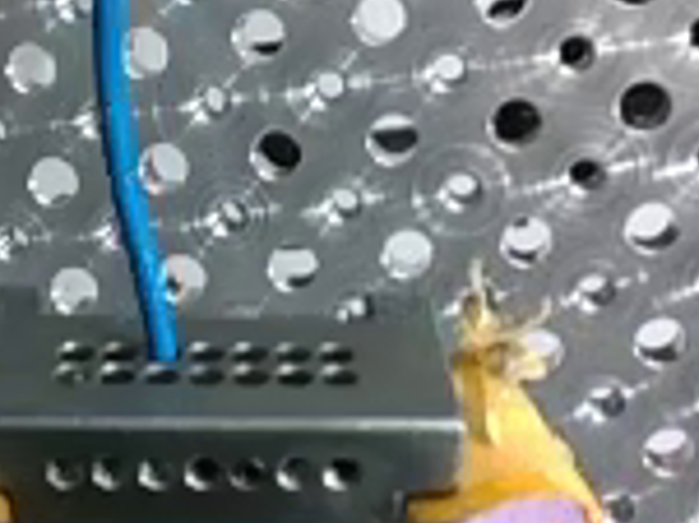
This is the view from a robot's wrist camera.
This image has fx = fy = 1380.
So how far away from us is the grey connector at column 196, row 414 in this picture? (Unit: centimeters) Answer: 11.6
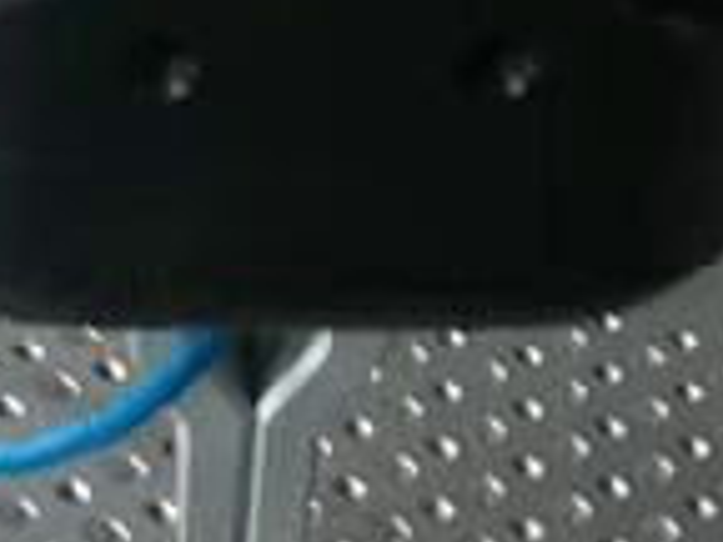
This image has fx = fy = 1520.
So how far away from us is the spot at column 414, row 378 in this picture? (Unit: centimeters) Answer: 37.6
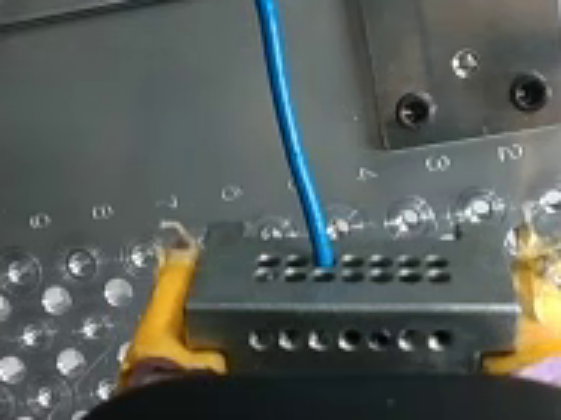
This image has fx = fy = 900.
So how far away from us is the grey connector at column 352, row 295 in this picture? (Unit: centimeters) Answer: 11.7
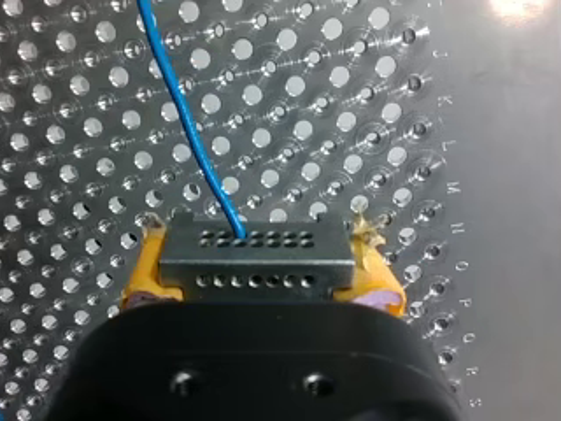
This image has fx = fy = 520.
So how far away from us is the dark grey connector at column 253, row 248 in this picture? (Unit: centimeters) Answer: 12.2
